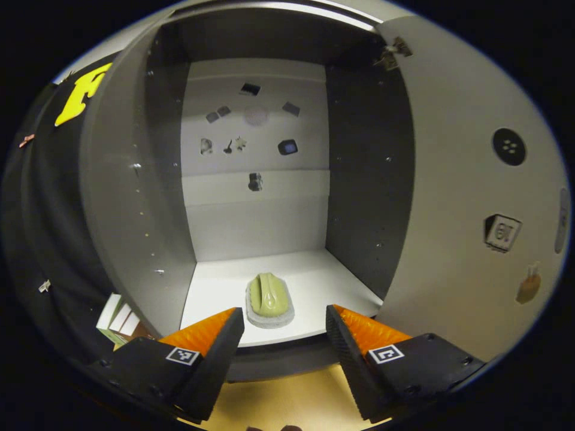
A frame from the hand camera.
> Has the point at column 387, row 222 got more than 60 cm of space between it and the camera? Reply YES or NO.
NO.
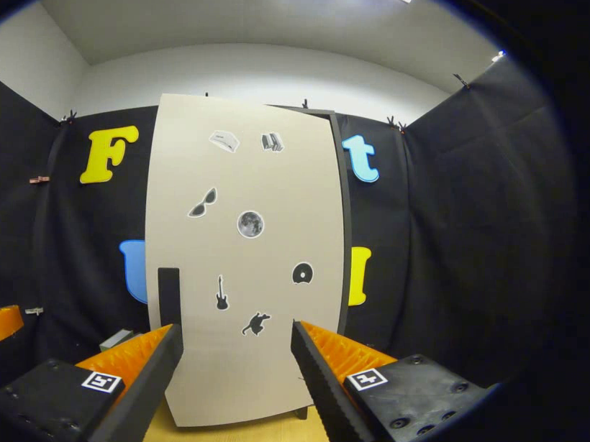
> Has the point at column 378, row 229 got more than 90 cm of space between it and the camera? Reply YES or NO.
YES.
